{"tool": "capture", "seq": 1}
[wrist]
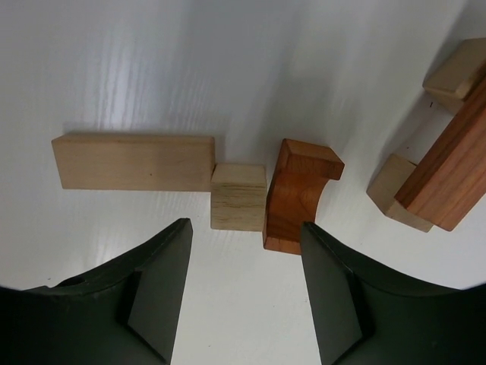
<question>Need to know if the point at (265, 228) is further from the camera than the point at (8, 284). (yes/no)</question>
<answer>No.</answer>
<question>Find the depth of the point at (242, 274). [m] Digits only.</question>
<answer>0.216</answer>
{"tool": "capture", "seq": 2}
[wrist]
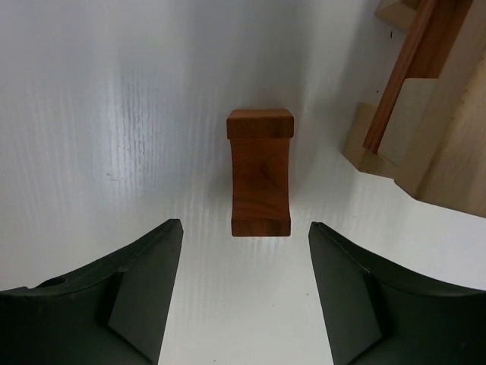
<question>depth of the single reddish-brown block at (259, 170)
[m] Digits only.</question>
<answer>0.157</answer>
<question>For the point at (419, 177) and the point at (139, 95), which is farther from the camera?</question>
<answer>point at (139, 95)</answer>
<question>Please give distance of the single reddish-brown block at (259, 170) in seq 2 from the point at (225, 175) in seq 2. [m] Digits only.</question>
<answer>0.024</answer>
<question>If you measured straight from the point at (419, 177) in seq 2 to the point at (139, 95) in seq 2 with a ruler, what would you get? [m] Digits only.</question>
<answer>0.136</answer>
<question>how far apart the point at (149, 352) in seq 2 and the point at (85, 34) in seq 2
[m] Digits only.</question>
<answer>0.148</answer>
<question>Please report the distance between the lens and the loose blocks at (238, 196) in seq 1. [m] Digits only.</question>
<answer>0.159</answer>
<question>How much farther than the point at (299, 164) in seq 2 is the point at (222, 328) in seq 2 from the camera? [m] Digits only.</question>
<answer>0.044</answer>
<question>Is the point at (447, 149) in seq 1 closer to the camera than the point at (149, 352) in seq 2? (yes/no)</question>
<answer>No.</answer>
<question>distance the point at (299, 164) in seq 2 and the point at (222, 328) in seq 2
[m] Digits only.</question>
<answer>0.130</answer>
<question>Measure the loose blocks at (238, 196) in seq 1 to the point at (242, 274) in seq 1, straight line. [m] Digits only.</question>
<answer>0.082</answer>
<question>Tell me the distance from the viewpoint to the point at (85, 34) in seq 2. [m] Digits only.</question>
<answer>0.147</answer>
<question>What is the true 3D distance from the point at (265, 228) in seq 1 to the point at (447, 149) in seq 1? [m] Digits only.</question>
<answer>0.101</answer>
